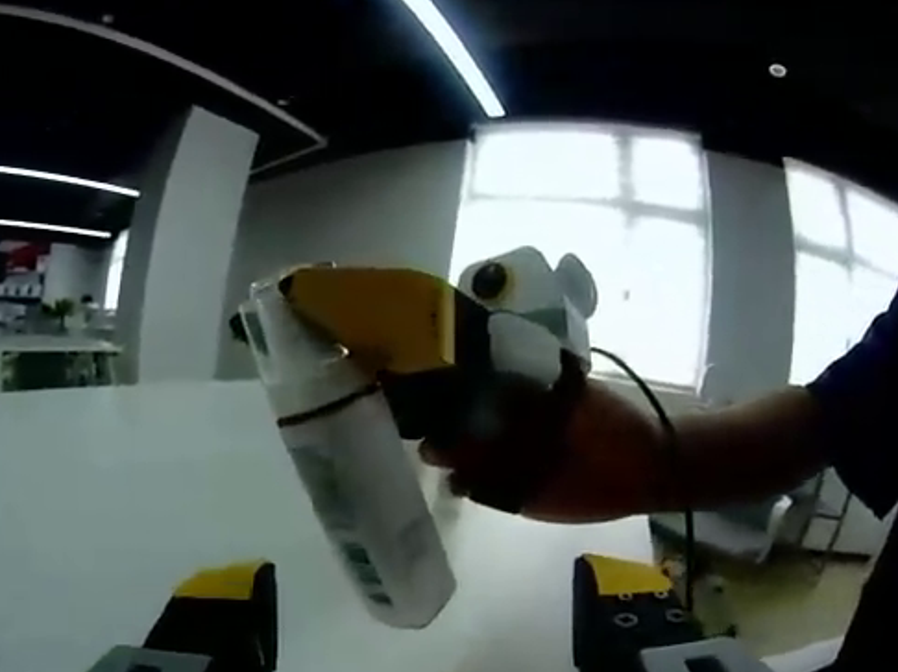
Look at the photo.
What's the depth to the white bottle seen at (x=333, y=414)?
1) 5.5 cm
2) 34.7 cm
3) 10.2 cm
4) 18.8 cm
3
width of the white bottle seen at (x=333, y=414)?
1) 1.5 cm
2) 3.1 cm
2
